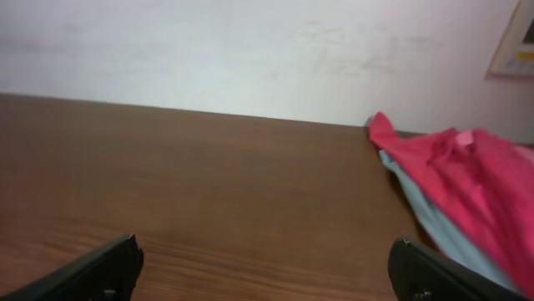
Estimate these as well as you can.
**If the grey-blue garment at pixel (455, 245) were shoved to the right across the picture, would it head toward the middle or the edge?
Options: the edge | the middle**
the edge

**Trimming one side off the image so that the grey-blue garment at pixel (455, 245) is cut out, which side goes, the left or right?
Options: left | right**
right

